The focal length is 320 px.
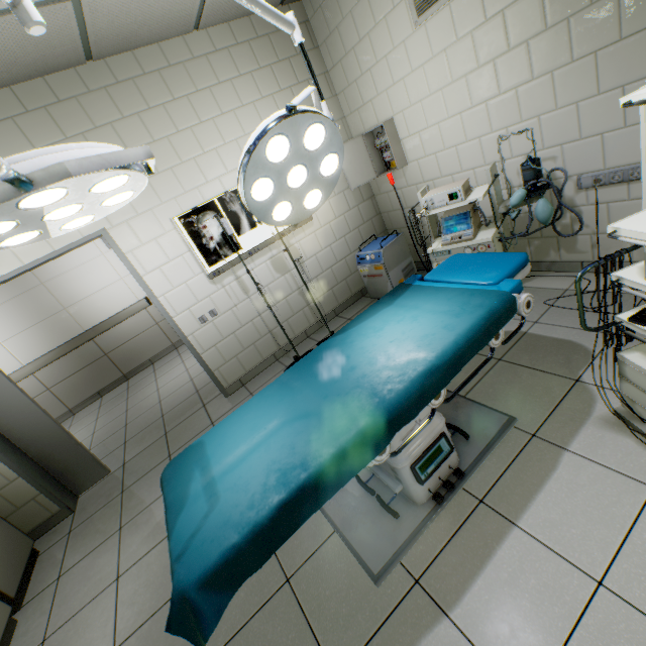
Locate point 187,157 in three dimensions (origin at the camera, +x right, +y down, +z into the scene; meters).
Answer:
(-1.35, -1.64, 3.21)

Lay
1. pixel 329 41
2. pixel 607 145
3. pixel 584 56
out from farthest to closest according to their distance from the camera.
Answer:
pixel 329 41
pixel 607 145
pixel 584 56

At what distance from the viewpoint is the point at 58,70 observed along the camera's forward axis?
8.62 ft

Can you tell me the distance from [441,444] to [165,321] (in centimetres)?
591

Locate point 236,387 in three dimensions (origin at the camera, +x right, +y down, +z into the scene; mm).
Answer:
(-1024, 761, 3834)

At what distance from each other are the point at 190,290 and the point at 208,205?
0.89m

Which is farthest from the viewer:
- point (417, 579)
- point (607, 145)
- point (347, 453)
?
point (607, 145)

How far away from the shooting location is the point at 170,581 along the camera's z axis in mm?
2070

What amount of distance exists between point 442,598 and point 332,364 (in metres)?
1.12

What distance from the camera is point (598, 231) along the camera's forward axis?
2604 mm

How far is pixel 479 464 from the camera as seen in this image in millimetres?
1809

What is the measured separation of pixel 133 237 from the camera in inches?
122

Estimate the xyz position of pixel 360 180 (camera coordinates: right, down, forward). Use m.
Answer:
(0.46, -1.72, 3.90)

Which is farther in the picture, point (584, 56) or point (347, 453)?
point (584, 56)

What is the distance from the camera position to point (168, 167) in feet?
10.3

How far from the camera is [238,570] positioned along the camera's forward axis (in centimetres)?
104

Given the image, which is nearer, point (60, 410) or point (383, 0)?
point (383, 0)

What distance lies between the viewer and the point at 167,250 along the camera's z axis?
3.26 meters

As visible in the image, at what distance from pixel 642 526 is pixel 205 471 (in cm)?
183

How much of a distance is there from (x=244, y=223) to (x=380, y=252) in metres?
1.52

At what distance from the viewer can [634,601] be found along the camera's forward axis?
1.17 meters

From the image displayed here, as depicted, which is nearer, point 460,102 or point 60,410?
point 460,102

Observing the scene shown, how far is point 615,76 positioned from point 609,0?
1.31 ft
